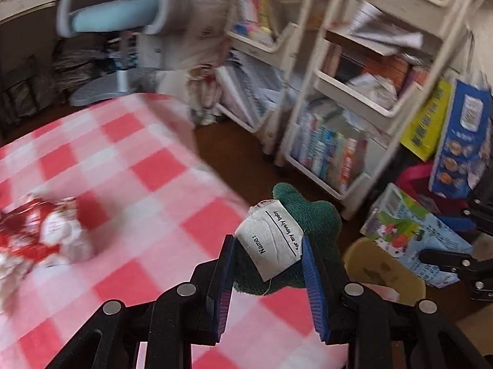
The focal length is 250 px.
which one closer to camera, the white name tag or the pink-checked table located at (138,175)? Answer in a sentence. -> Between the white name tag and the pink-checked table, the one more in the foreground is the white name tag.
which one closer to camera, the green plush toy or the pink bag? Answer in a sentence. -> Between the green plush toy and the pink bag, the one more in the foreground is the green plush toy.
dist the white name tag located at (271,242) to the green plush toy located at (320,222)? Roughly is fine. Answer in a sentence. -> As the crow flies, the white name tag to the green plush toy is 28 millimeters.
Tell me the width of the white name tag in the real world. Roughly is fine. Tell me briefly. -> The white name tag measures 28 millimeters across.
